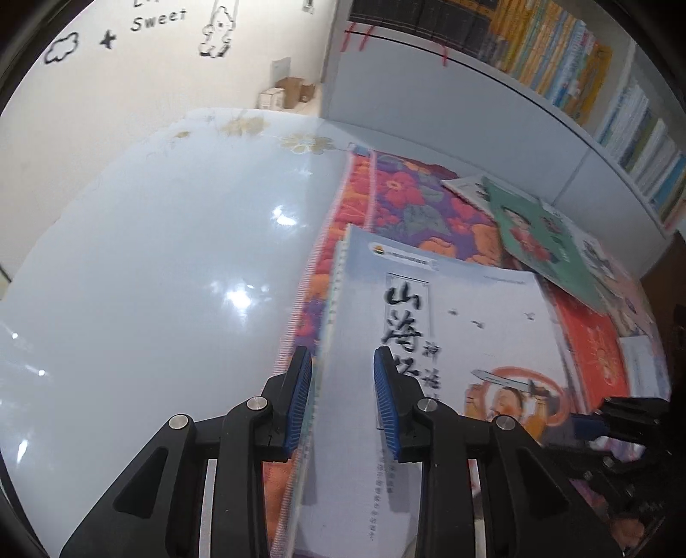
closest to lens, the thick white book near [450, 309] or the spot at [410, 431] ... The spot at [410, 431].
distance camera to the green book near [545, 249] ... 22.7 centimeters.
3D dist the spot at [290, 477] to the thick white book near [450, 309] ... 13.6 centimeters.
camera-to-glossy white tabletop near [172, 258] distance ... 16.8 centimeters.
